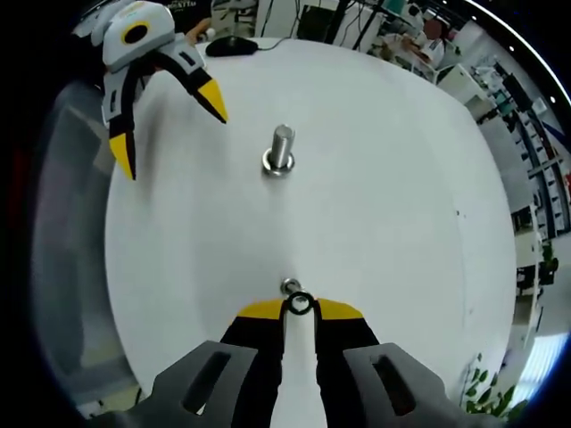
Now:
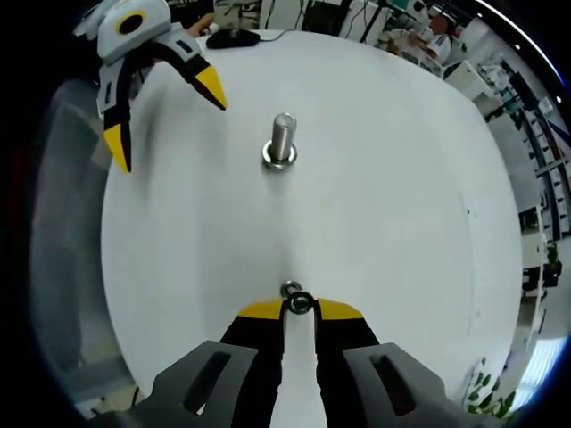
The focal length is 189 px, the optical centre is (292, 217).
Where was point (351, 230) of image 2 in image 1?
[347, 233]
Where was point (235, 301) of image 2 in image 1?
[235, 302]
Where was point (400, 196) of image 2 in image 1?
[393, 200]
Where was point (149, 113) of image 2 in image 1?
[150, 121]
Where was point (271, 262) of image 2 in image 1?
[271, 264]
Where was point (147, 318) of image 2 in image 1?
[151, 321]
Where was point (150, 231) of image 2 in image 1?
[153, 236]
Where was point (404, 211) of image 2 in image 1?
[397, 214]
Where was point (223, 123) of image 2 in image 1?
[224, 134]
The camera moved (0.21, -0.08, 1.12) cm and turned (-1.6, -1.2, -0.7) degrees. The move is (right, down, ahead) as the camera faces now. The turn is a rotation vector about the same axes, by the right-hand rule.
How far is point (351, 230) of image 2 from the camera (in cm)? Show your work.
Match in image 1: (347, 233)
Lens distortion: small
Corrected for the turn = (347, 233) rotated by (1.6, 1.2, 0.7) degrees = (351, 228)
Parallax in y = 228 - 230 = -2 px, too small to triangulate
Depth ~ 19.5 cm
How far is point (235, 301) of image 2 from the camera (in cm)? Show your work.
Match in image 1: (235, 302)
Lens distortion: too large to triangulate
Depth ~ 16.3 cm
